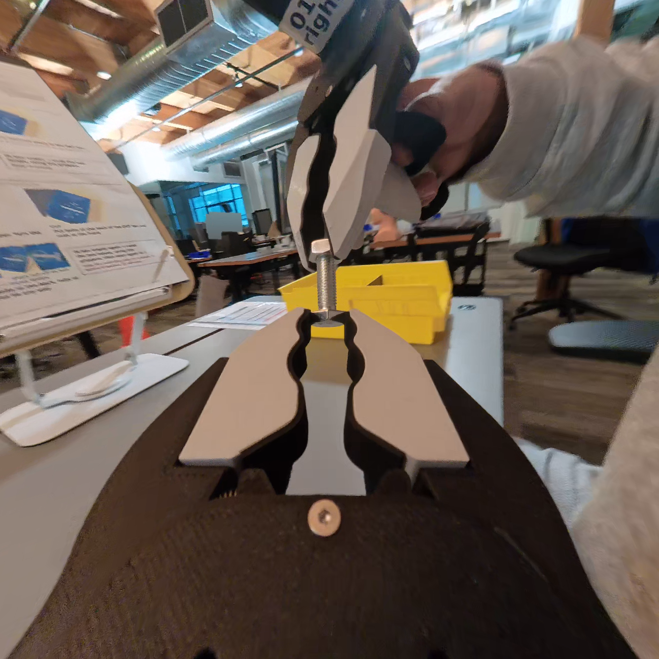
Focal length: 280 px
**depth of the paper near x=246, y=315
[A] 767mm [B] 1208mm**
[A] 767mm

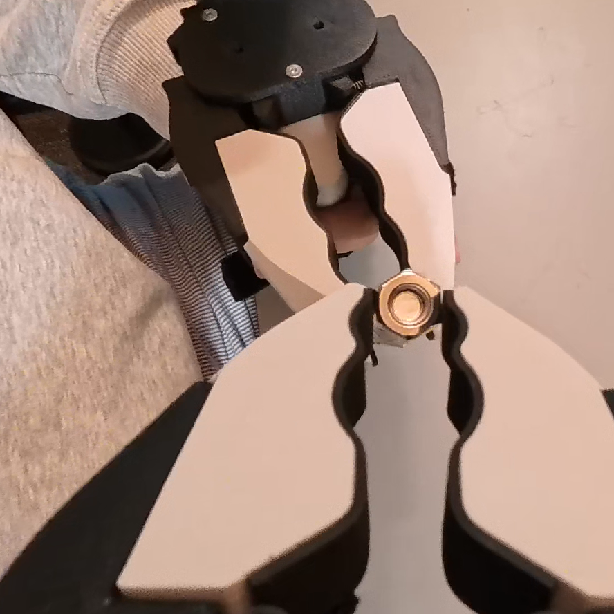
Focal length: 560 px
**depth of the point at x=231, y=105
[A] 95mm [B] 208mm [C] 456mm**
[B] 208mm

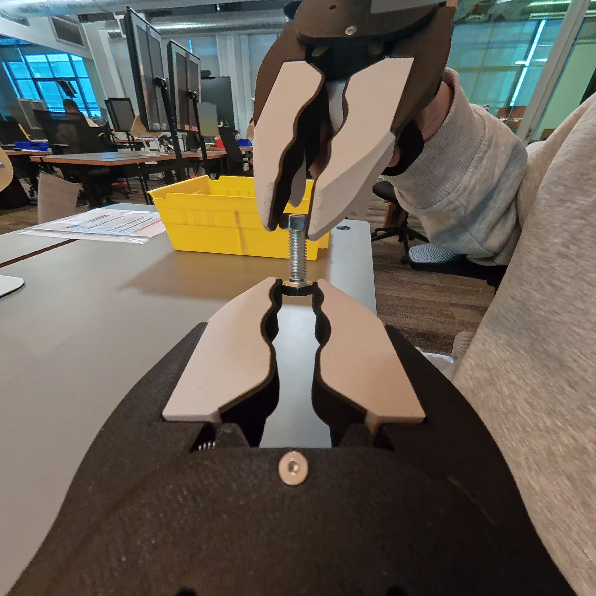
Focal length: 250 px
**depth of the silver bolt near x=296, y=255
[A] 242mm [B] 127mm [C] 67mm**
[B] 127mm

